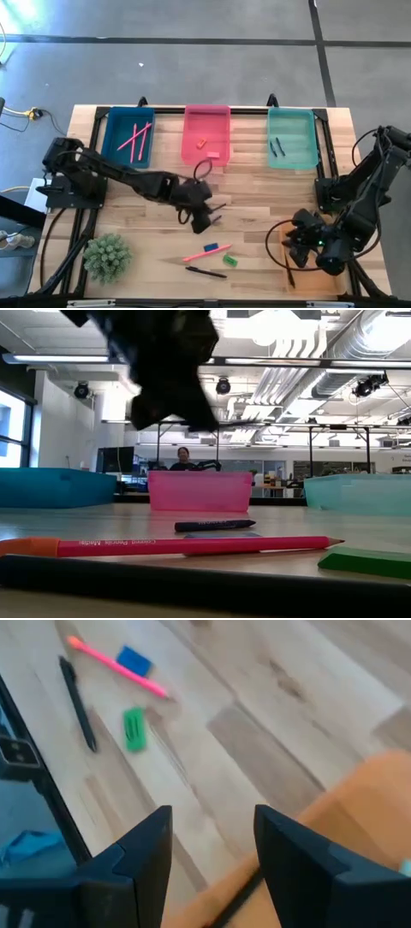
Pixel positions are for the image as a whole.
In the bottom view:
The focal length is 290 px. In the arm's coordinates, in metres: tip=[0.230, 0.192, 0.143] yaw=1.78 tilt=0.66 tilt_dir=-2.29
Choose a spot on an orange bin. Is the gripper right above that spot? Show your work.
Orange bin: at (399, 811)
Going straight down, the gripper lands at: (277, 814)
Gap right in the picture ≈ 0.088 m
Gap up in the picture ≈ 0.002 m
Picture right, in the arm's axes = (cos(yaw), sin(yaw)) = (cos(1.78), sin(1.78)) = (-0.208, 0.978)
Picture up, in the arm's axes = (-sin(yaw), cos(yaw)) = (-0.978, -0.208)
Move = gap right · picture right + gap up · picture up = 0.088 · (-0.208, 0.978) + 0.002 · (-0.978, -0.208) = (-0.020, 0.086) m
Target = tip + move = (0.230, 0.192) + (-0.020, 0.086) = (0.210, 0.278) m
Distance to move = √((-0.020)² + 0.086²) = 0.088 m
Lined up (within 0.02 m)? 0.088 ≥ 0.02, so no
